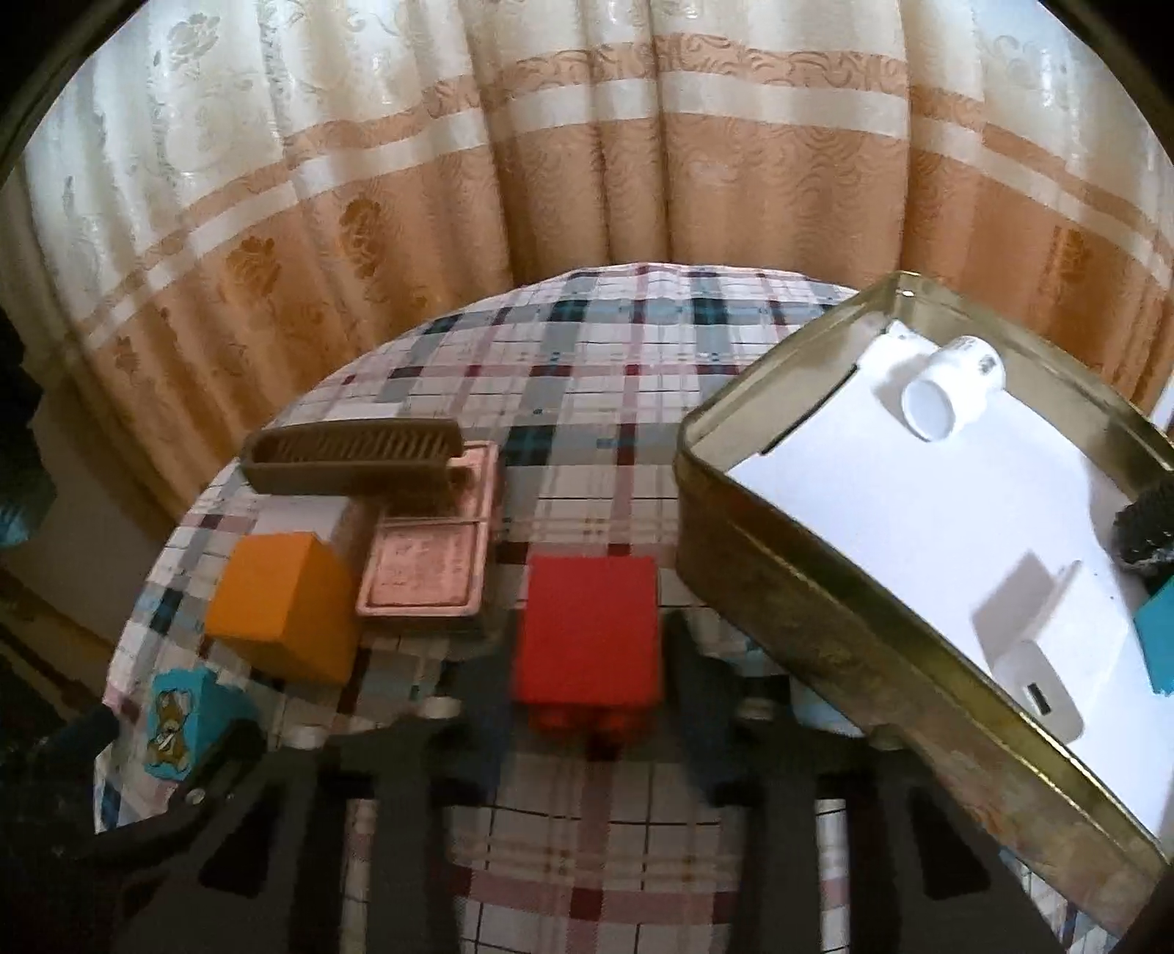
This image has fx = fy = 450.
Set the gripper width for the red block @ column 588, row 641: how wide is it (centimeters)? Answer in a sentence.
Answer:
I'd estimate 3.2 centimeters.
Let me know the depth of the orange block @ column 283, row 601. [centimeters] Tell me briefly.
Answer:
10.3 centimeters.
